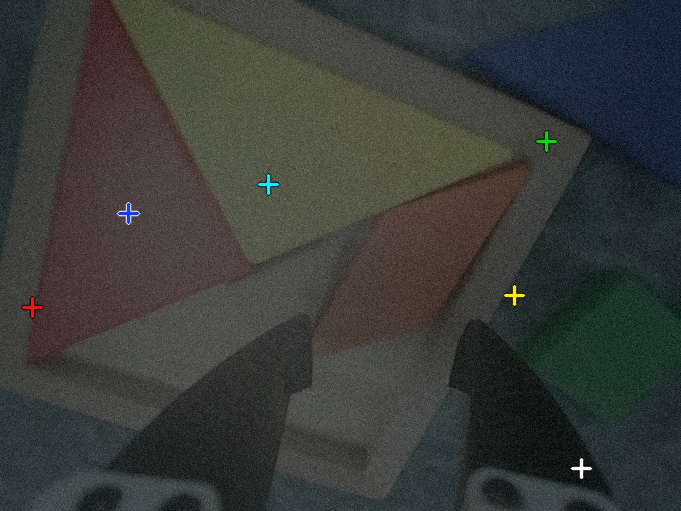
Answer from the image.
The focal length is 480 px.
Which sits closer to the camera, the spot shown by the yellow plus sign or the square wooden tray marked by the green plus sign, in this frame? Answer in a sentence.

The square wooden tray marked by the green plus sign is in front.

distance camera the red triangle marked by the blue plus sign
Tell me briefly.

Estimated at 123 mm.

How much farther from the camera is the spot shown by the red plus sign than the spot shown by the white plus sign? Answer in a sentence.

The spot shown by the red plus sign is farther by 54 mm.

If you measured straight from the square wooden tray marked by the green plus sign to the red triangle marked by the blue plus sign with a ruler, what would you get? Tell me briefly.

About 105 mm.

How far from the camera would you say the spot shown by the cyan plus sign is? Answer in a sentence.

The camera is 121 mm from the spot shown by the cyan plus sign.

